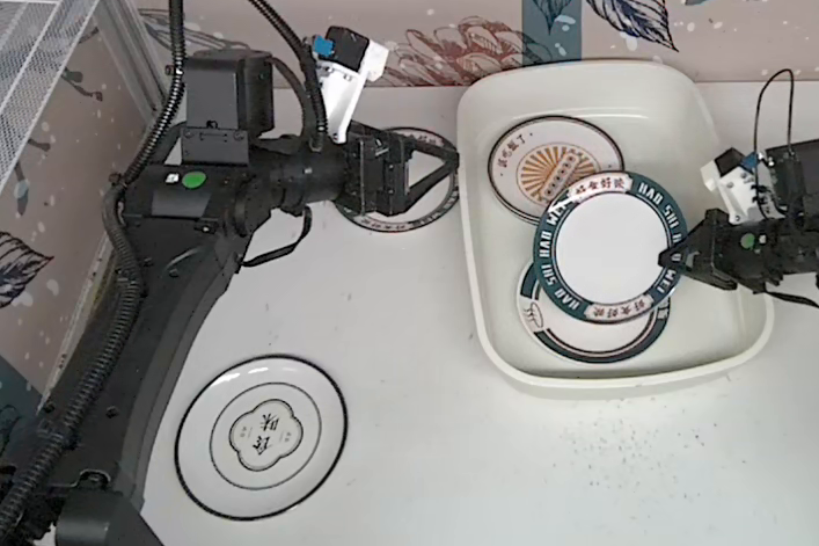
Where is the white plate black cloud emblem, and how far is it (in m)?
(261, 436), 0.903 m
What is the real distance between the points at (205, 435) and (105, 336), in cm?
47.7
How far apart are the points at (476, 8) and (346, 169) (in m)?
0.545
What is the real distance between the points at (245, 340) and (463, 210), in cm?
29.5
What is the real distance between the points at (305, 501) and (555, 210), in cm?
41.2
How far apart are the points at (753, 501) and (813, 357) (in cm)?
18.7
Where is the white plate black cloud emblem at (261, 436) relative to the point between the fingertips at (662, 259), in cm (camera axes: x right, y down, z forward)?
-43.7, 18.6, -3.9
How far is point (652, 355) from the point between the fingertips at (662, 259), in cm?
11.0
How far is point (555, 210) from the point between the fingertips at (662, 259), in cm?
13.9
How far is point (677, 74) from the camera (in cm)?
114.4
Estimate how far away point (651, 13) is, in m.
1.195
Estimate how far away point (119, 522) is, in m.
0.414
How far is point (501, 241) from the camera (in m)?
1.058
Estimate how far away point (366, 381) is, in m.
0.948
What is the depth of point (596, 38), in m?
1.217
